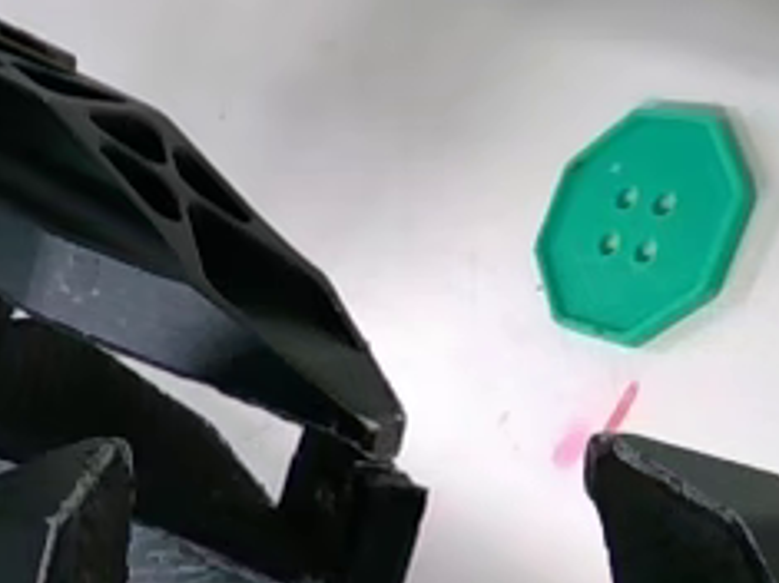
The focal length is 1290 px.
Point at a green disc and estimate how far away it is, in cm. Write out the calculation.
Position in the image: (648, 210)
Opposite edges: (606, 339), (684, 106)
Apparent size = √((684 - 606)² + (339 - 106)²) = 246 px
Real size ≈ 4.4 cm
Depth = focal length · real size / apparent size = 1290 · 4.4 / 246 = 23.1 cm
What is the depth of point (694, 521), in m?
0.08
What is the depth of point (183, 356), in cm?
11.2
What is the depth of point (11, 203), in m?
0.11
